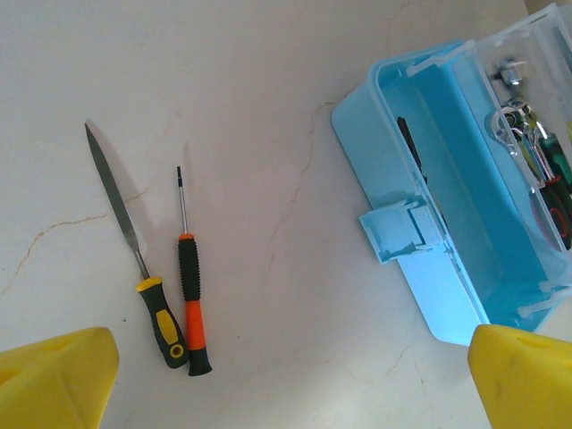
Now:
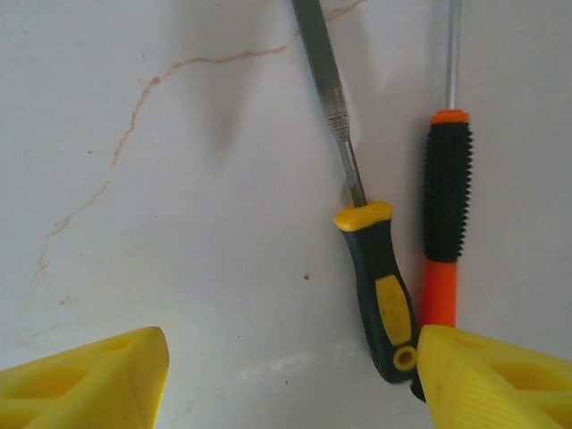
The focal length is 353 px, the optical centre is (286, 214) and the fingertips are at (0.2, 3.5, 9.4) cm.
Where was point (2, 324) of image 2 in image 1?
out of view
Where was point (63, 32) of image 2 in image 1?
out of view
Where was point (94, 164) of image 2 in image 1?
[5, 274]
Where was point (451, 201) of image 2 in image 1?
[191, 272]
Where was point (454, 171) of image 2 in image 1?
[190, 259]
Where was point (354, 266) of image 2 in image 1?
[148, 309]
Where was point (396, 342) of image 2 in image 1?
[170, 343]
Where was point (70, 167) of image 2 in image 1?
out of view
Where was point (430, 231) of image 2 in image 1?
[184, 287]
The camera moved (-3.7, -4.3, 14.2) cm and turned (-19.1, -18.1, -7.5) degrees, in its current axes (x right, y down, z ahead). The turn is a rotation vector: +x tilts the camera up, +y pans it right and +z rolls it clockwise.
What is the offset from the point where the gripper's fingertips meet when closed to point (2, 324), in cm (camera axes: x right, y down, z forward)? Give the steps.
Match in image 1: out of view, so can't triangulate
Depth ≈ 10.3 cm
Right of the camera = (x − centre x) × depth / focal length = (2 − 286) × 10.3 / 353 = -8.3 cm
Down from the camera = (y − centre y) × depth / focal length = (324 − 214) × 10.3 / 353 = 3.2 cm
Offset = (right, down, depth) − fingertips = (-8.3, 3.2, 10.3) − (0.2, 3.5, 9.4) = (-8.5, -0.3, 0.9) cm
Would the fingertips close on that exact spot? no
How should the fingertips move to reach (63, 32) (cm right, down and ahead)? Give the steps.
Match in image 1: out of view, so can't triangulate
Depth ≈ 9.3 cm
Right of the camera = (x − centre x) × depth / focal length = (63 − 286) × 9.3 / 353 = -5.9 cm
Down from the camera = (y − centre y) × depth / focal length = (32 − 214) × 9.3 / 353 = -4.8 cm
Offset = (right, down, depth) − fingertips = (-5.9, -4.8, 9.3) − (0.2, 3.5, 9.4) = (-6.1, -8.3, -0.1) cm
Would the fingertips close on that exact spot? no
